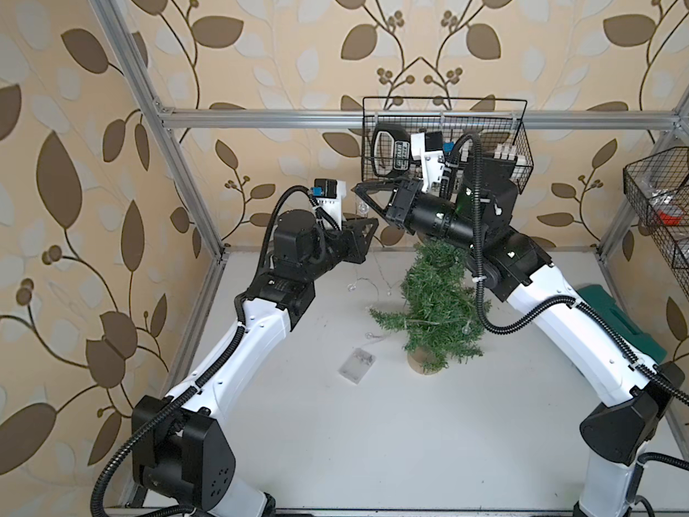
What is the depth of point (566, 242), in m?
1.256
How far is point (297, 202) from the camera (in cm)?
113.9
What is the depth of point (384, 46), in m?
0.838
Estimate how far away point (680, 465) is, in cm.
48.3
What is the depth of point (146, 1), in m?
0.781
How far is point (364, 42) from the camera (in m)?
0.827
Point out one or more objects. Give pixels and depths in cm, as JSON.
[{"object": "red item in basket", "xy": [669, 220], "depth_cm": 83.6}]
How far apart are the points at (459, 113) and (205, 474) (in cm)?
86.6
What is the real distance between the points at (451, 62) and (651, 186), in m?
0.493
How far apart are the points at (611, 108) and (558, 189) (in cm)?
23.0
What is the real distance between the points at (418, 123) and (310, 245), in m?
0.488
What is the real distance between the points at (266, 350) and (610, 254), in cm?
111.8
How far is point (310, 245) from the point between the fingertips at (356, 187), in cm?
11.4
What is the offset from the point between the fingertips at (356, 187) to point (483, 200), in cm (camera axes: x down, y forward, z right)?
4.8, -12.7, 16.3
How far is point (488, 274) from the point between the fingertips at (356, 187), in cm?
24.4
